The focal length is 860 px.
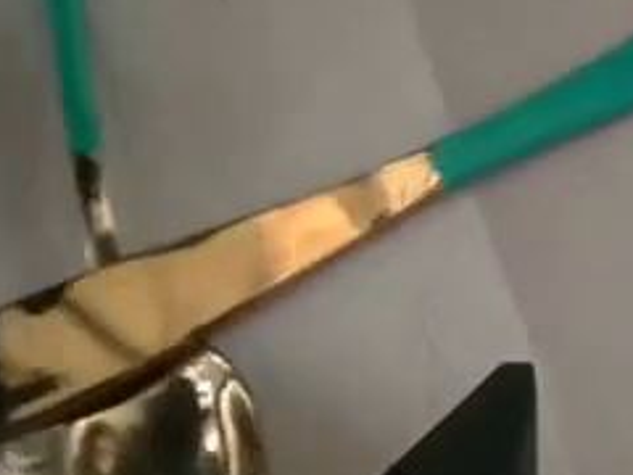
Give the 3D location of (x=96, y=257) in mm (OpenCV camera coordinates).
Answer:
(-37, 4, 164)

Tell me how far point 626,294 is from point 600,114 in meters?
0.037

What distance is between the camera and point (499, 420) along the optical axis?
79 mm

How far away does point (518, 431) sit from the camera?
0.078 m

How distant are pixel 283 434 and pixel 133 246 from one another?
4.3 cm

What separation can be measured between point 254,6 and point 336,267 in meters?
0.054

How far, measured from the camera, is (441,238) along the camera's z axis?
0.543 ft

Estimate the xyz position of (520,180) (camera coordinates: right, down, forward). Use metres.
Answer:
(0.041, -0.011, 0.168)

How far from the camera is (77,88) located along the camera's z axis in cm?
17.0

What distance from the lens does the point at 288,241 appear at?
0.533 ft

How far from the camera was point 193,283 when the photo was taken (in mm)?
160

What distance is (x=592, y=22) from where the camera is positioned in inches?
6.90

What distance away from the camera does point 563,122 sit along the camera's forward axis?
6.60 inches

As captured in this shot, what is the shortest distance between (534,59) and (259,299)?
7.4 centimetres

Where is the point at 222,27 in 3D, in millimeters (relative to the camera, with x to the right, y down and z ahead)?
(-17, -40, 173)

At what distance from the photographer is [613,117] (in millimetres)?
170

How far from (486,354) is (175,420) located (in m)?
0.056

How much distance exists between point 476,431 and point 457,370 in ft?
0.277
